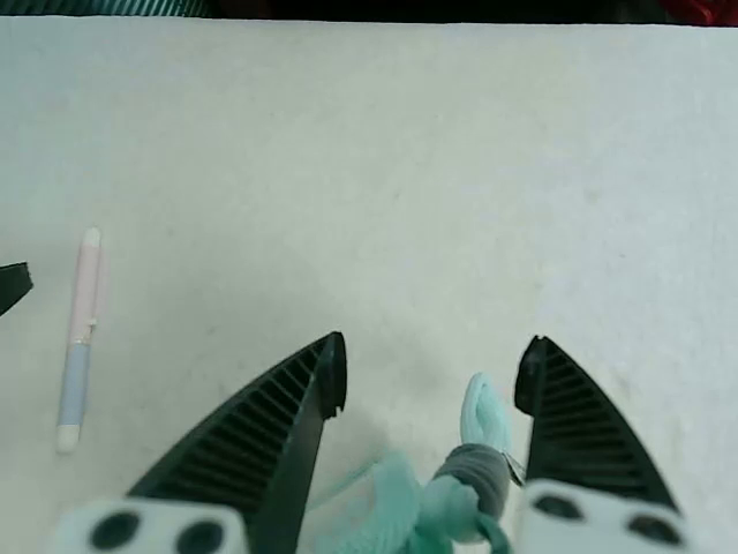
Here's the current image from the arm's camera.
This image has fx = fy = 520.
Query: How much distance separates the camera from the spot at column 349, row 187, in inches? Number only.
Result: 12.2
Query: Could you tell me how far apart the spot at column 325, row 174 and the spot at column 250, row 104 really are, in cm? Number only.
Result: 6.9
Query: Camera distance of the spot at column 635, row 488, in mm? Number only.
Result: 76
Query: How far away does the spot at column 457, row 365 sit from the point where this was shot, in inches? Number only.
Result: 11.1
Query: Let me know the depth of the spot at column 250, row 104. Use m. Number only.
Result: 0.328
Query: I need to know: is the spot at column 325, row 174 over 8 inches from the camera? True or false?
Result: true
